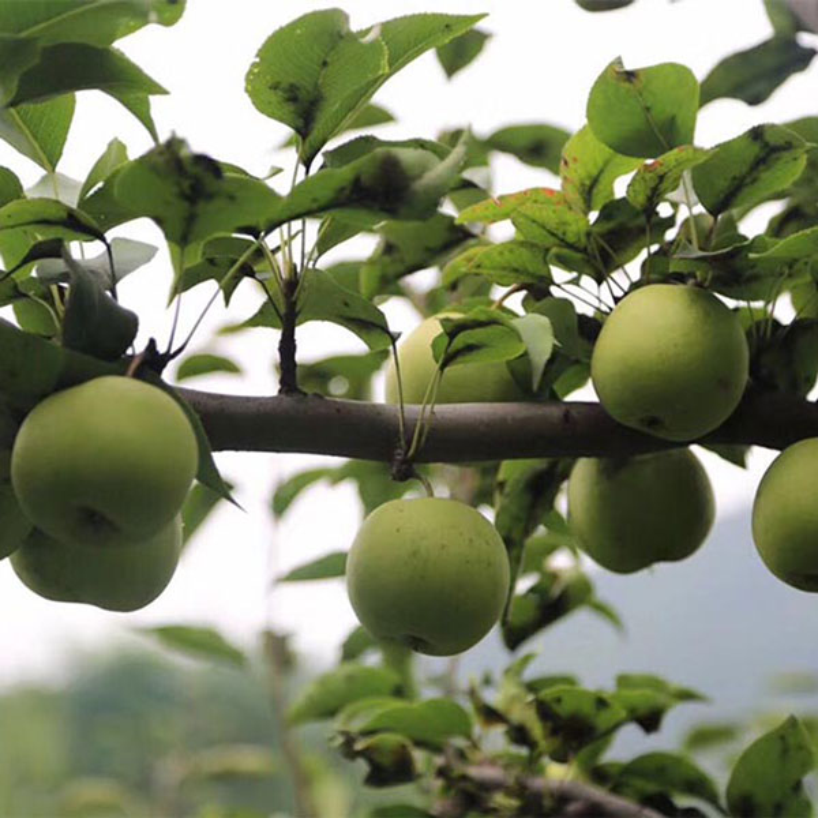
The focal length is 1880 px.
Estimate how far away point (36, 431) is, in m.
0.799
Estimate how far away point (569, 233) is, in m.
1.009
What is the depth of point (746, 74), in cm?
120.7
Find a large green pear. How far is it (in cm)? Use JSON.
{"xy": [104, 462], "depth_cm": 78.9}
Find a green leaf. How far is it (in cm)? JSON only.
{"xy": [371, 187], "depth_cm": 84.3}
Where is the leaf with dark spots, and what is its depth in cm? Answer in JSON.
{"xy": [191, 194], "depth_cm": 82.9}
